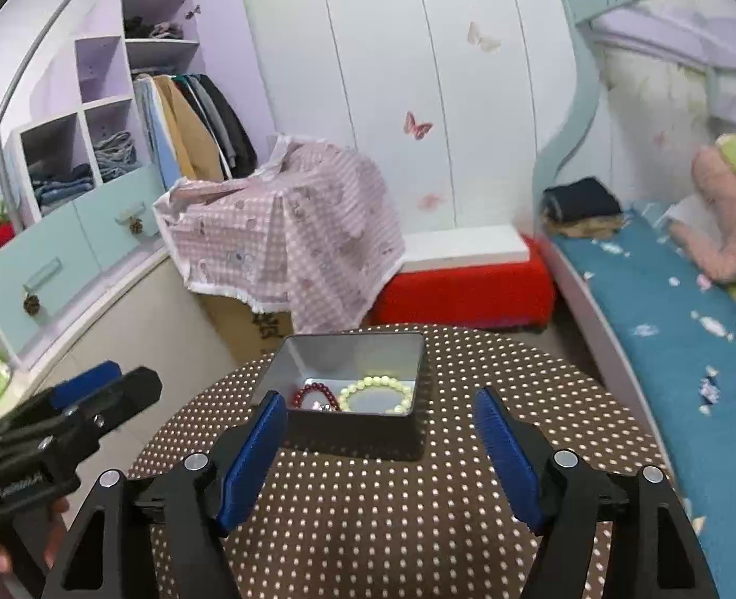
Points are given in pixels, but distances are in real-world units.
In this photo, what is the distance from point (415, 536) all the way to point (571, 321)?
1.43 metres

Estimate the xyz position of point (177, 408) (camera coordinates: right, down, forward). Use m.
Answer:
(-0.596, 0.329, 0.847)

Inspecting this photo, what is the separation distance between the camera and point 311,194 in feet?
2.79

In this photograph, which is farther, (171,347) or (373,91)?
(373,91)

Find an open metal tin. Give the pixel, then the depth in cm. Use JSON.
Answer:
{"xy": [352, 432], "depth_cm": 24.0}

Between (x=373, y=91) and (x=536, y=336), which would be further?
(x=536, y=336)

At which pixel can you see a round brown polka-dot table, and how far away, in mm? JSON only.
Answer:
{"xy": [383, 534], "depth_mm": 198}

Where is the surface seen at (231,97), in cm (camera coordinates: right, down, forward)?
(-62.5, -92.5, 118.1)

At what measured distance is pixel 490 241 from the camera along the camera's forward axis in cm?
128.5

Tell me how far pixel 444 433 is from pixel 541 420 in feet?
0.30

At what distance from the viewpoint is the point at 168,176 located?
0.91 m

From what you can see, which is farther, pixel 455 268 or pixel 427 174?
pixel 427 174

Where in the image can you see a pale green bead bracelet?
(378, 383)

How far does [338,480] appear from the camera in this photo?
248 mm

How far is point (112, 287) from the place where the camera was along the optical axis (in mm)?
734

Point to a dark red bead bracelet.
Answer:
(318,388)

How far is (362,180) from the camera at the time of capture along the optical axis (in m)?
1.15

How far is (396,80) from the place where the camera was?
115.0 centimetres

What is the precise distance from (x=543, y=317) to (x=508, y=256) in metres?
0.32

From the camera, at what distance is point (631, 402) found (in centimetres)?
54.5

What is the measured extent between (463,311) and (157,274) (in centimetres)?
112.2
